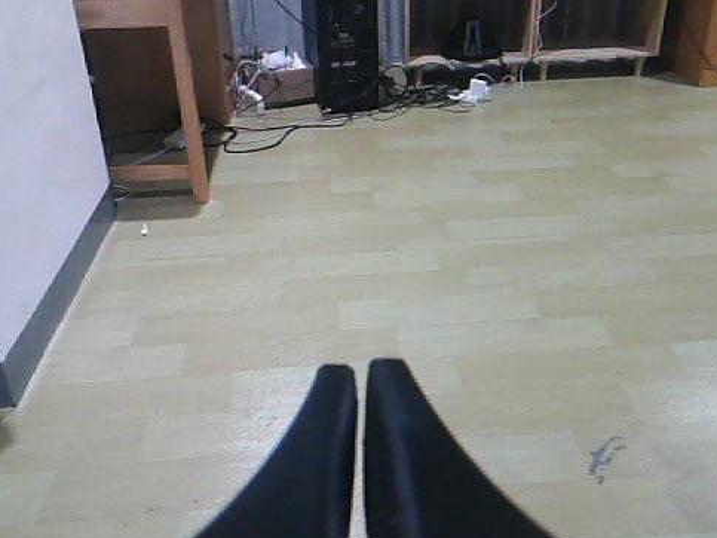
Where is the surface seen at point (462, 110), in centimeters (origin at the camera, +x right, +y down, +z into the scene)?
(43.7, -66.4, 305.1)

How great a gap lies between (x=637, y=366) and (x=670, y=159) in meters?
1.234

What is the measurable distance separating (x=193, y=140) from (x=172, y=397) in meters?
0.949

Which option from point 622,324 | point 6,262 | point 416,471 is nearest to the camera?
point 416,471

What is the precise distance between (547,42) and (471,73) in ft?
1.469

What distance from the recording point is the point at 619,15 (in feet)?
11.723

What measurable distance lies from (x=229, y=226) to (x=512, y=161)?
1029mm

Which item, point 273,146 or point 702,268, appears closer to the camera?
point 702,268

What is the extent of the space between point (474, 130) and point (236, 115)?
100.2 cm

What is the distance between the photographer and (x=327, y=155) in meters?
2.662

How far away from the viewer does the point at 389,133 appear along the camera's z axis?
2836 millimetres

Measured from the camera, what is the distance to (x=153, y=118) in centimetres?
293.0

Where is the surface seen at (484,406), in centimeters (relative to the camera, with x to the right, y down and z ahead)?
(25.0, 27.1, 147.2)

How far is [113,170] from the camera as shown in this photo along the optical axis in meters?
2.249

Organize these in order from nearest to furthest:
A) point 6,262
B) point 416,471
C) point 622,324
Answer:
point 416,471 → point 6,262 → point 622,324

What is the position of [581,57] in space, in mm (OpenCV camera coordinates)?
(1024, -974, 3339)

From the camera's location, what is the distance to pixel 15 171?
61.00 inches

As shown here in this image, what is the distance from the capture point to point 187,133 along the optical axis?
7.209ft

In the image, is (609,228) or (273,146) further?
(273,146)

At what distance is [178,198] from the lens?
2.362 m

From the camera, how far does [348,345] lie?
165.2 centimetres

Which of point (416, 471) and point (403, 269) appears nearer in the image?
point (416, 471)

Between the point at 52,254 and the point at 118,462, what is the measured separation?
1.964 ft
